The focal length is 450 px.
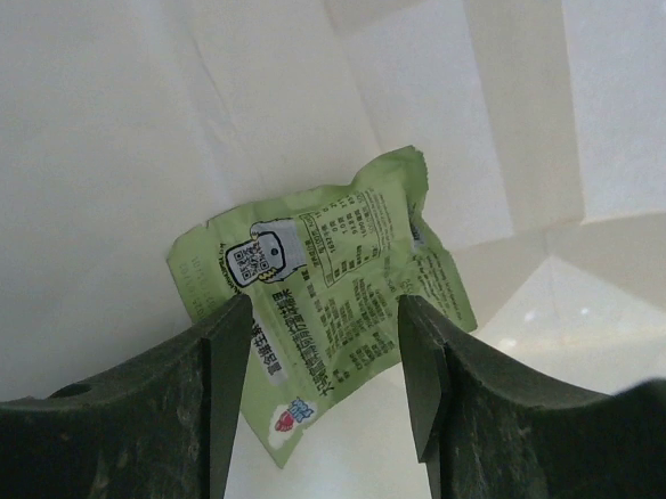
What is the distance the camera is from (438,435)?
9.4 cm

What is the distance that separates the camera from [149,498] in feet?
0.24

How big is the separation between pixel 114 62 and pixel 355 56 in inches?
3.72

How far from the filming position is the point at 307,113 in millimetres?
164

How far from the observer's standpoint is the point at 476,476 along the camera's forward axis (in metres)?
0.07

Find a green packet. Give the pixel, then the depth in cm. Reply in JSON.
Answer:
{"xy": [331, 273], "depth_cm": 17.7}

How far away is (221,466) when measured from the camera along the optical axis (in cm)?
11.2

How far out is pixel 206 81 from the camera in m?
0.13

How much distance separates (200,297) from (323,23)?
0.353 ft

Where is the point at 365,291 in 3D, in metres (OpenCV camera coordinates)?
(0.013, 0.017, 0.186)

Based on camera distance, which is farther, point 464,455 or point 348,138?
point 348,138

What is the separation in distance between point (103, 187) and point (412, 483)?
0.746 feet

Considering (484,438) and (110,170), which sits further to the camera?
(110,170)

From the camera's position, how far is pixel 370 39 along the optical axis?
0.18 meters

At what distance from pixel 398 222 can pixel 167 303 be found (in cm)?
10.1

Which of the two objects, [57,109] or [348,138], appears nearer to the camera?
[57,109]

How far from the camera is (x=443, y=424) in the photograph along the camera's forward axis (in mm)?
90

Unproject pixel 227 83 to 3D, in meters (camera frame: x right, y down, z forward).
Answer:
(-0.033, -0.051, 0.139)
